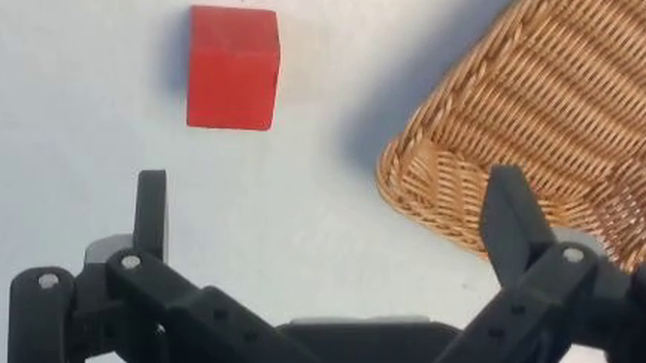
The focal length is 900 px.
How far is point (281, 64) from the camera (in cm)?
54.9
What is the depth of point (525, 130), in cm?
56.5
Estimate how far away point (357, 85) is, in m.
0.558
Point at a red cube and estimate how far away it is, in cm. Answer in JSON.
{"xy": [231, 66], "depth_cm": 49.4}
